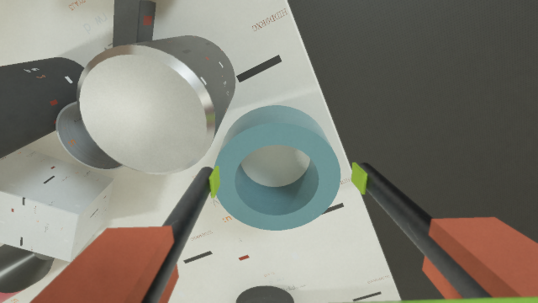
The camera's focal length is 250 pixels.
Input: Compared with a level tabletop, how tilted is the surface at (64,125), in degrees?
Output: 88
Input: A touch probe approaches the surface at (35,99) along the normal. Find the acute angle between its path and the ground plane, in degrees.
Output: 0
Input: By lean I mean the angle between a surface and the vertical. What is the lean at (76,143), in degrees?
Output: 3
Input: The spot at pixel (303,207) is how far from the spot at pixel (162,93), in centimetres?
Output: 16.4
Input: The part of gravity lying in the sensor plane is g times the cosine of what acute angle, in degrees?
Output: 63
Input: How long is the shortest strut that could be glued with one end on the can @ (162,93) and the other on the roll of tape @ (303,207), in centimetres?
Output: 1.6
